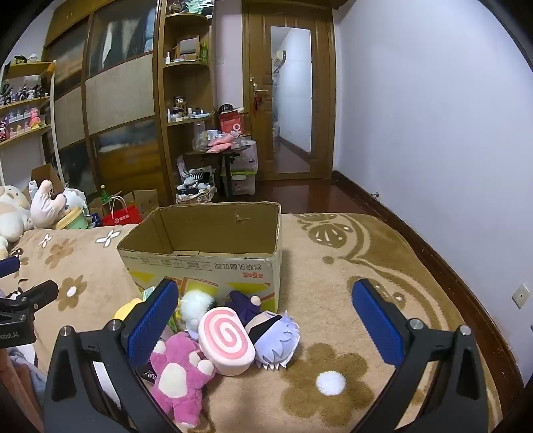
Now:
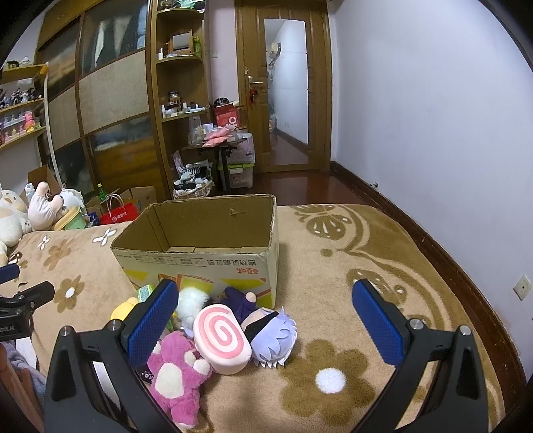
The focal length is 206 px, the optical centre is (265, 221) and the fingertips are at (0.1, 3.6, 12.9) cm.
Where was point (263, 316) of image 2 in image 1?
[267, 319]
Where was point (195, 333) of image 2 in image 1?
[200, 334]
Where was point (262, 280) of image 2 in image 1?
[266, 284]
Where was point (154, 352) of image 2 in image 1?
[156, 352]
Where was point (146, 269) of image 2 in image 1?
[152, 271]
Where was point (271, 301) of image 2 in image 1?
[274, 305]
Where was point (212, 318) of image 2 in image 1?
[217, 320]
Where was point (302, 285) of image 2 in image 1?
[303, 290]
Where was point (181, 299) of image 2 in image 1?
[185, 301]
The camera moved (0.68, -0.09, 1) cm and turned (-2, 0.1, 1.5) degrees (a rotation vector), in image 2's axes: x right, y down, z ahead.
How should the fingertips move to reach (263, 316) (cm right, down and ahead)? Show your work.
Same point in image 1: (267, 319)
Lens distortion: small
With the camera's turn undone = (267, 319) rotated by (2, -0.1, -1.5) degrees = (269, 310)
Shift in x = 269 - 263 = 6 px, too small to triangulate
Depth: about 21.5 cm
Right of the camera: about -0.3 cm
Down from the camera: about 10.7 cm
From the fingertips = (right, down, depth) - fingertips = (-0.3, 10.7, 21.5) - (0.1, 3.6, 12.9) = (-0.4, 7.1, 8.6) cm
Is that point where the fingertips would close? no
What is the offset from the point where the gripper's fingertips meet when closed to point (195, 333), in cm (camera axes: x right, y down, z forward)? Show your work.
Same point in image 1: (200, 334)
Lens distortion: too large to triangulate
Depth: about 19.0 cm
Right of the camera: about -7.6 cm
Down from the camera: about 12.2 cm
From the fingertips = (right, down, depth) - fingertips = (-7.6, 12.2, 19.0) - (0.1, 3.6, 12.9) = (-7.7, 8.6, 6.1) cm
Is that point where the fingertips would close? no
